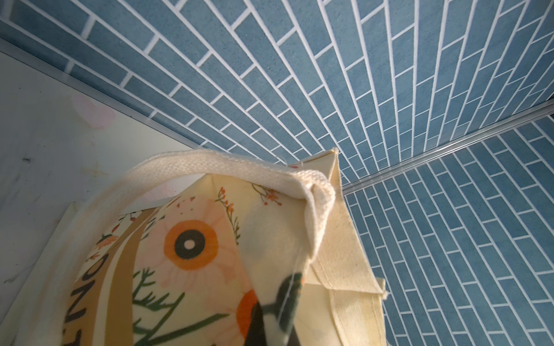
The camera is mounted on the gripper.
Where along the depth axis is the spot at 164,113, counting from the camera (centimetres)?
38.2
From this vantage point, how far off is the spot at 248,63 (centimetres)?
32.5
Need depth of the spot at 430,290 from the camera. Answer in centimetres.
65.6
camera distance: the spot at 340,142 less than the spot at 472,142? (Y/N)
Y
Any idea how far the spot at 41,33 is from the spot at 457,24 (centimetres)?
61.8
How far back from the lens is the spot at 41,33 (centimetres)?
25.0
